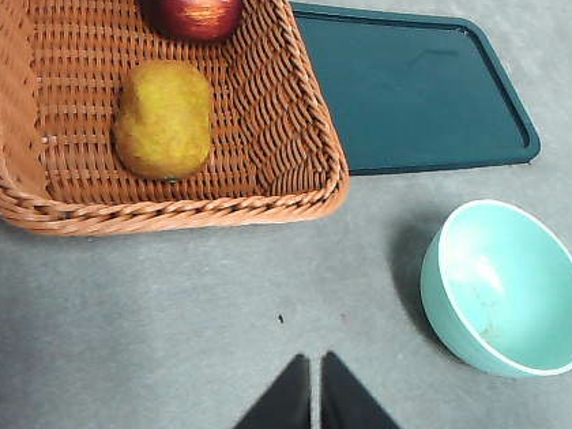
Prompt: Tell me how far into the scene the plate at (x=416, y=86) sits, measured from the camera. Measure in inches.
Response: 21.1 in.

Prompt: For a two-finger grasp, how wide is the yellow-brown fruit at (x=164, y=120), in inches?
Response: 2.1 in

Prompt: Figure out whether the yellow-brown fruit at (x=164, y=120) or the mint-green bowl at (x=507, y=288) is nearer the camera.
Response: I'd say the yellow-brown fruit.

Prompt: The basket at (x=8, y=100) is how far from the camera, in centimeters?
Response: Estimated at 31.8 cm.

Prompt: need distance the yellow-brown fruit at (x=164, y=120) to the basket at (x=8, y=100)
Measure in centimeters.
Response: roughly 7.7 cm

